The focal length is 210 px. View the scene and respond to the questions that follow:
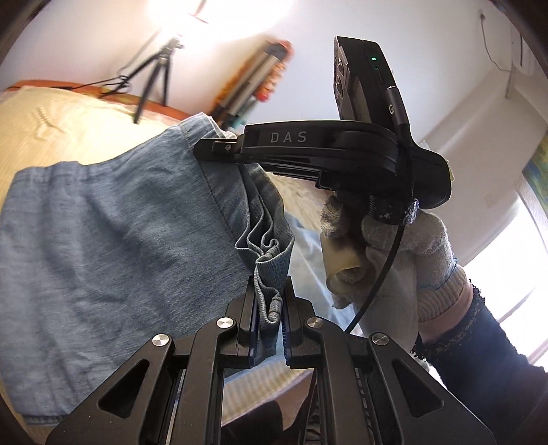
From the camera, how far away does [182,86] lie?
1.419 feet

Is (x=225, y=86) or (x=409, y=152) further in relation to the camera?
(x=225, y=86)

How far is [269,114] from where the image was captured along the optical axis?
2.038ft

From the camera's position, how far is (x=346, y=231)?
11.6cm

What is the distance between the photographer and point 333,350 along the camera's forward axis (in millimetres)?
61

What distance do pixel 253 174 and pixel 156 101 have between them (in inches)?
20.27

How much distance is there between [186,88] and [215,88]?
3.28 inches

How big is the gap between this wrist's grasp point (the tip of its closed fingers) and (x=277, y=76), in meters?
0.583

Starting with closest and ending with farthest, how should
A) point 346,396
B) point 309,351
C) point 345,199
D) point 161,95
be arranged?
point 346,396, point 309,351, point 345,199, point 161,95

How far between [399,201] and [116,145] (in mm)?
374

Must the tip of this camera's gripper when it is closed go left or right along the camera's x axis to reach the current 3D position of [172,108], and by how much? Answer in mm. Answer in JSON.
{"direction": "left", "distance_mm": 273}

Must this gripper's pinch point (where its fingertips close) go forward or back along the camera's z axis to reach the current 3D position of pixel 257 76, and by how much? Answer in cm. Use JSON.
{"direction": "forward", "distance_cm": 32.1}

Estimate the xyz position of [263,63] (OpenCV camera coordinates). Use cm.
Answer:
(-1.7, -42.6, 41.5)

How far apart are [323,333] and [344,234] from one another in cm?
6.3

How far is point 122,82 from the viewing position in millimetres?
324

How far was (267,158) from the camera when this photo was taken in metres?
0.103

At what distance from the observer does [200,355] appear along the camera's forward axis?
0.058 metres

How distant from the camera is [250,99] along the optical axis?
51.2 cm

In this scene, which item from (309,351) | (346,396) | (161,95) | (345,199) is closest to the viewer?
(346,396)

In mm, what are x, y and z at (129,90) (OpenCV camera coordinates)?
(-362, -359, 362)

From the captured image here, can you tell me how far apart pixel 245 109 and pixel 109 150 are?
41.8 cm

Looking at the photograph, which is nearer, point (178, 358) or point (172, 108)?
point (178, 358)

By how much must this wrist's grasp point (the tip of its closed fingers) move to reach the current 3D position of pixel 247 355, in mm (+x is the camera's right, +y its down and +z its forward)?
(-8, 9, -66)

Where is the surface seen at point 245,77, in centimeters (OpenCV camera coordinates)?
(-6.4, -39.7, 44.2)

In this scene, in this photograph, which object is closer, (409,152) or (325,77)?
(409,152)

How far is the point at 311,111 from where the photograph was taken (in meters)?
0.658

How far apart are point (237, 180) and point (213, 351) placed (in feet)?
0.424
